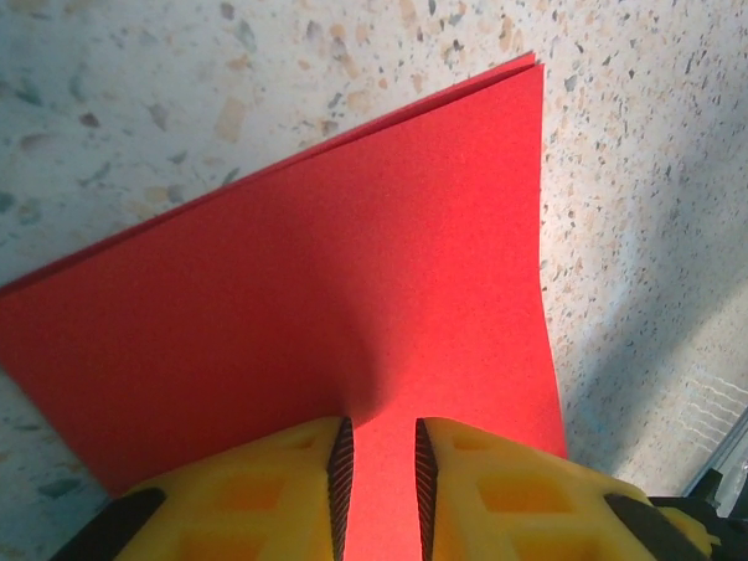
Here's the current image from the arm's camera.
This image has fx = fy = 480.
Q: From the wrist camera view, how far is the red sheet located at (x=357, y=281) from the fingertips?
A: Approx. 1.3 inches
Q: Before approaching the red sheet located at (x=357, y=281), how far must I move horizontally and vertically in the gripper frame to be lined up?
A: 0.2 inches left / 1.3 inches up
